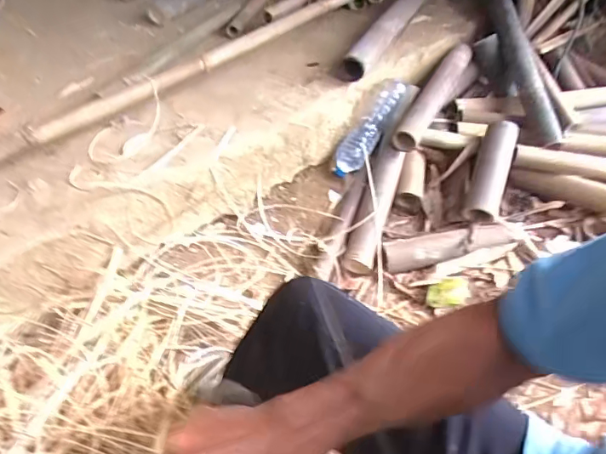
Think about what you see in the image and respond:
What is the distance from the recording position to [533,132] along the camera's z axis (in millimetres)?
1389

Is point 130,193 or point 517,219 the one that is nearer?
point 130,193

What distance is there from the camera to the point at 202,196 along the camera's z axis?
1.14 m

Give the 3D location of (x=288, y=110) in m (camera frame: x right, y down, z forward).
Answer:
(-0.039, -0.306, 1.256)

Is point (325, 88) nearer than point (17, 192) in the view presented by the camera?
No

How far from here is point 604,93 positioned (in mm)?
1518

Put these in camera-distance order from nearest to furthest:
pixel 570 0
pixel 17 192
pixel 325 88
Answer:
pixel 17 192 → pixel 325 88 → pixel 570 0

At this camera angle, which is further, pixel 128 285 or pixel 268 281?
pixel 268 281

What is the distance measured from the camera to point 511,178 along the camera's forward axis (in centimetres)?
133.4

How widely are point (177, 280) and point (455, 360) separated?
0.79 metres

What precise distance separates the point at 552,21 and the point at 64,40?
1578 millimetres

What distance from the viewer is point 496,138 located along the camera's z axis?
133.8 cm

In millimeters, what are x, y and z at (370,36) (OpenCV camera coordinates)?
(196, -554, 1395)

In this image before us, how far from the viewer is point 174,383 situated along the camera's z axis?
2.890ft

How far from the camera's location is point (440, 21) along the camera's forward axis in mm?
1614

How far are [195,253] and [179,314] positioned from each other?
0.18 meters

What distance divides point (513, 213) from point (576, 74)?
0.83m

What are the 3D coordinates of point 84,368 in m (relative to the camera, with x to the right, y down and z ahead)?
(-0.387, 0.251, 0.852)

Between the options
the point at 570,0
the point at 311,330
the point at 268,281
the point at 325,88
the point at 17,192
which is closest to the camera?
the point at 311,330

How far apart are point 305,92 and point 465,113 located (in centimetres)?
56.3

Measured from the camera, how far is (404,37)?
154.9 centimetres

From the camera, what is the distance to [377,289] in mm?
1162

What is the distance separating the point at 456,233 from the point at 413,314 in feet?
0.81
